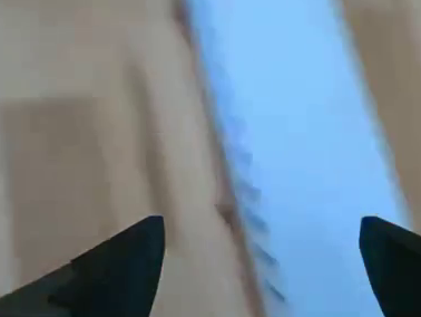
Give me the range from the camera to the strip at <302, 184>. In centimetres, please. Just the number.
=> 16.5
Checking alignment with the strip at <302, 184>: does the arm go left or right?
=> right
